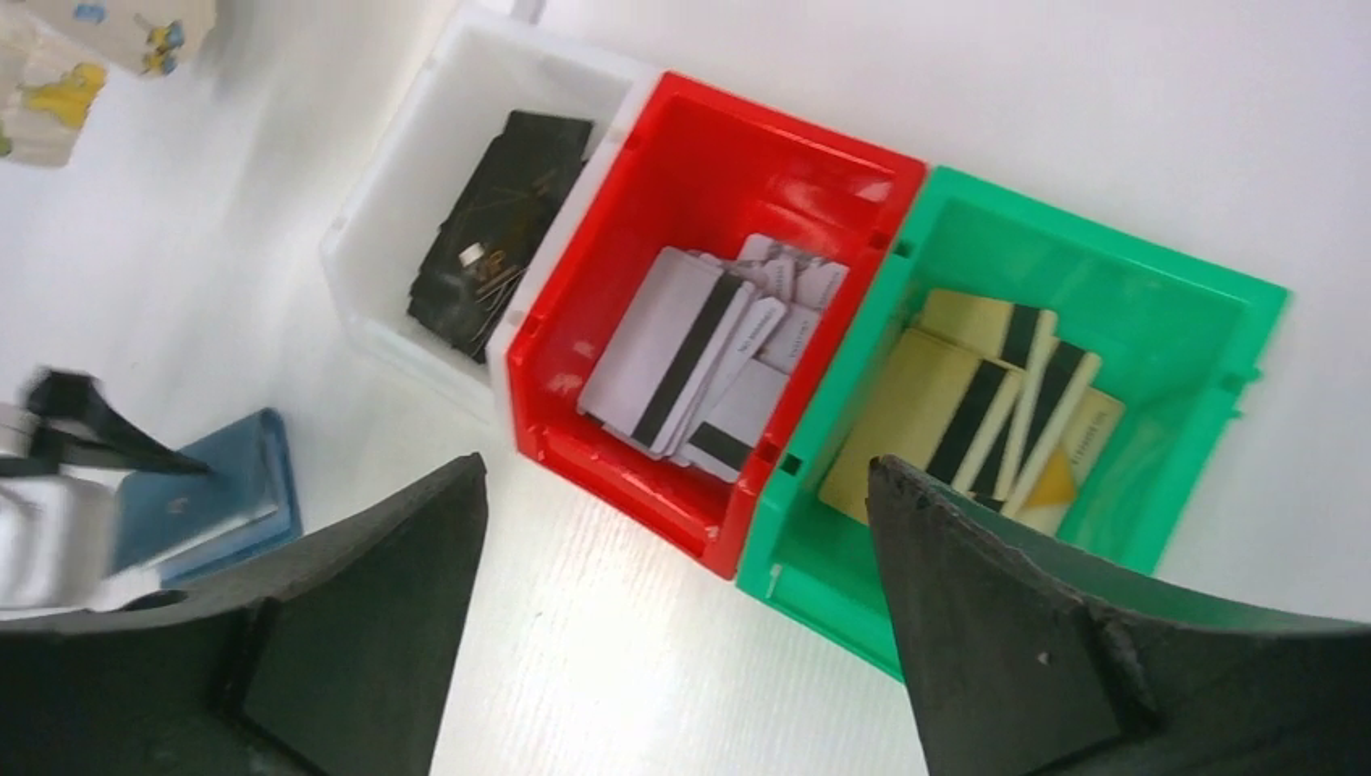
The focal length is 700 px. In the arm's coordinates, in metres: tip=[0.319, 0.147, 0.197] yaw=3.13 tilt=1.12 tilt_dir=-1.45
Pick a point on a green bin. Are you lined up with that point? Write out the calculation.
Green bin: pixel (1172, 316)
Spot straight below the gripper: (761, 499)
Offset right in the image ≈ 0.142 m
Offset up in the image ≈ 0.061 m
Image right, in the arm's axes = (cos(yaw), sin(yaw)) = (cos(3.13), sin(3.13)) = (-1.000, 0.012)
Image up, in the arm's axes = (-sin(yaw), cos(yaw)) = (-0.012, -1.000)
Move = offset right × image right + offset up × image up = 0.142 × (-1.000, 0.012) + 0.061 × (-0.012, -1.000) = (-0.143, -0.059) m
Target = tip + move = (0.319, 0.147) + (-0.143, -0.059) = (0.176, 0.088) m
Distance to move = √((-0.143)² + (-0.059)²) = 0.155 m
Lined up (within 0.02 m)? 0.155 ≥ 0.02, so no
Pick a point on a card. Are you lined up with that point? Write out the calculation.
Card: pixel (944, 392)
Spot straight below the gripper: (761, 499)
Offset right in the image ≈ 0.070 m
Offset up in the image ≈ 0.048 m
Image right, in the arm's axes = (cos(yaw), sin(yaw)) = (cos(3.13), sin(3.13)) = (-1.000, 0.012)
Image up, in the arm's axes = (-sin(yaw), cos(yaw)) = (-0.012, -1.000)
Move = offset right × image right + offset up × image up = 0.070 × (-1.000, 0.012) + 0.048 × (-0.012, -1.000) = (-0.071, -0.047) m
Target = tip + move = (0.319, 0.147) + (-0.071, -0.047) = (0.248, 0.100) m
Distance to move = √((-0.071)² + (-0.047)²) = 0.085 m
Lined up (within 0.02 m)? 0.085 ≥ 0.02, so no
